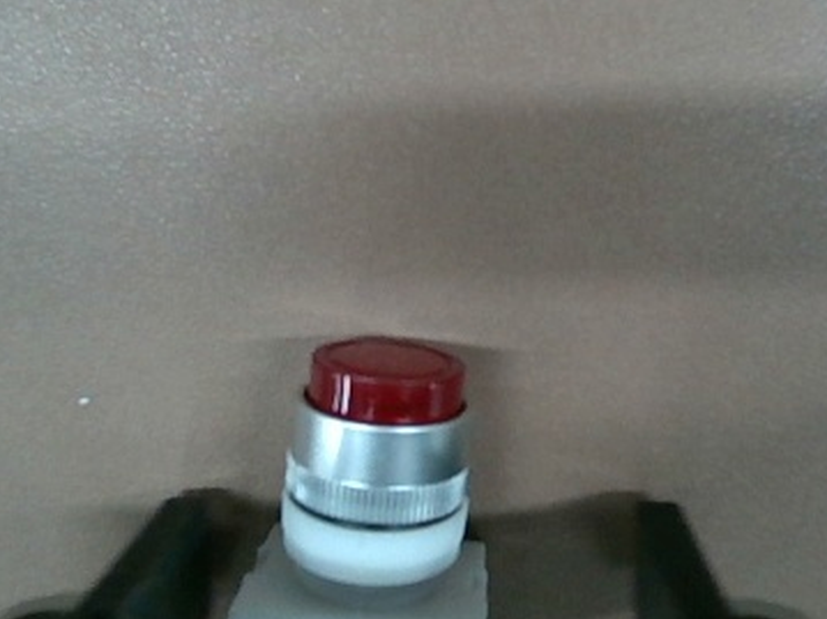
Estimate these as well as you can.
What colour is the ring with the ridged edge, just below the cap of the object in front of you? Silver
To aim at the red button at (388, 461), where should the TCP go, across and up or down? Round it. left: 0.00 meters and up: 0.03 meters
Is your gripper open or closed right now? Open
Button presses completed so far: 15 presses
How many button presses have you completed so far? I have completed 15 button presses so far.
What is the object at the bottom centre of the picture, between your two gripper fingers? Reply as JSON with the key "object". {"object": "push button"}
